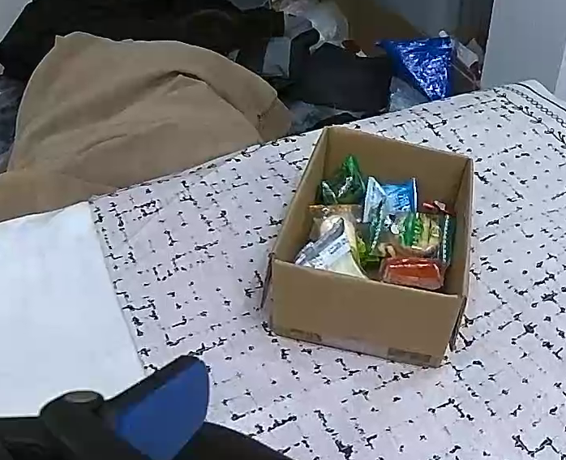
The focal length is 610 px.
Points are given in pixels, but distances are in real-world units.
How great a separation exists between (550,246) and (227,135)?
0.49m

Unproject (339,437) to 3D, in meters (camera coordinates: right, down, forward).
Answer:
(0.039, 0.158, 0.440)

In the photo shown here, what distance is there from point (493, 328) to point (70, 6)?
1530mm

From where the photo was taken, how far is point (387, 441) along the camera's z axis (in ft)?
1.43

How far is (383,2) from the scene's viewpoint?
1765mm

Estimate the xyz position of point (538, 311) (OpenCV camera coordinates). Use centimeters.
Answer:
(23.4, 7.7, 51.9)

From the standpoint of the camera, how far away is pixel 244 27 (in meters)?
1.63

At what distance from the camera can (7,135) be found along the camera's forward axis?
1598 millimetres

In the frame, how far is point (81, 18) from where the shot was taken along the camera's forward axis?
5.066ft

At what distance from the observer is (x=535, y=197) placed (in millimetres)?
641

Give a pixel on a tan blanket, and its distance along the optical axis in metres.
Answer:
[130, 106], 0.901 metres

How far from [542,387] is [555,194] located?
0.889 ft

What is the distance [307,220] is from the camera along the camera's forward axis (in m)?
0.55

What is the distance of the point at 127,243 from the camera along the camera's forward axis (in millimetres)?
610

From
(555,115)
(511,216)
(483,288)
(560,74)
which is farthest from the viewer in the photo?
(560,74)

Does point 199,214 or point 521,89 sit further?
point 521,89

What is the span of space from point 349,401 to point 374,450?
4.7 cm

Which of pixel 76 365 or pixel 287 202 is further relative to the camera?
pixel 287 202
